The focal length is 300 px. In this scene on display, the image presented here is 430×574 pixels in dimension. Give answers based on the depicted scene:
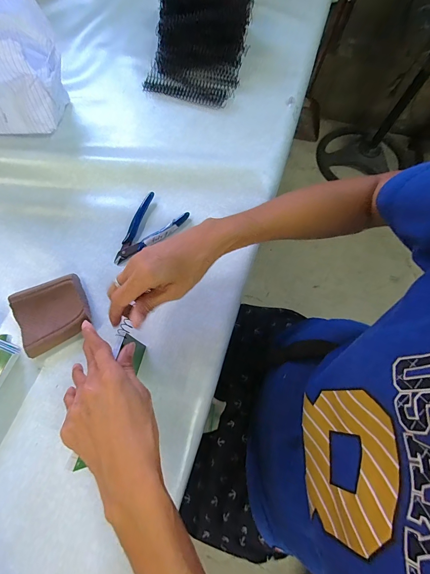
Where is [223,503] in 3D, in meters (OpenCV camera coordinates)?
(0.005, 0.322, 0.470)

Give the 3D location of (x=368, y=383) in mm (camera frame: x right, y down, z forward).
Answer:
(124, 80, 276)

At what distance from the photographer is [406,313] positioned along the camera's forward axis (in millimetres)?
274

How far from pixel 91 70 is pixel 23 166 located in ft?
0.824

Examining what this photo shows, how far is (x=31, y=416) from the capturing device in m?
0.336

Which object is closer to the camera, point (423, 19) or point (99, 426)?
point (99, 426)

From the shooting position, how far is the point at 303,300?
1281 mm

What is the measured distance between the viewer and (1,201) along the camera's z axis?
418mm

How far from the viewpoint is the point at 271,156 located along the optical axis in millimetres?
492

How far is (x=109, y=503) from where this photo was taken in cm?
22.2

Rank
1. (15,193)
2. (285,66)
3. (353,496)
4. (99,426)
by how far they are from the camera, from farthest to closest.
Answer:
(285,66), (15,193), (353,496), (99,426)

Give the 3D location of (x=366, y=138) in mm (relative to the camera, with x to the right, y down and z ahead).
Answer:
(755, -774, 1639)

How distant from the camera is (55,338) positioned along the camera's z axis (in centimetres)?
35.1

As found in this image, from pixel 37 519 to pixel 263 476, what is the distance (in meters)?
0.285

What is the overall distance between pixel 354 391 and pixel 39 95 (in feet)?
1.804

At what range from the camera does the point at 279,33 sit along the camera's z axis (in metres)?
0.595

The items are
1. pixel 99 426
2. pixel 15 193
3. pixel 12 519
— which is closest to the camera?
pixel 99 426

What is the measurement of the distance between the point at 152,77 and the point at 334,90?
138.7 centimetres

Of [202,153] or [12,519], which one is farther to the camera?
[202,153]

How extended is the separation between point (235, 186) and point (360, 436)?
34.5 cm

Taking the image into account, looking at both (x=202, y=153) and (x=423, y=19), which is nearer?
(x=202, y=153)

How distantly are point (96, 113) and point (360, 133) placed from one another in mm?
1601

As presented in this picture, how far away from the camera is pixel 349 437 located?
290mm
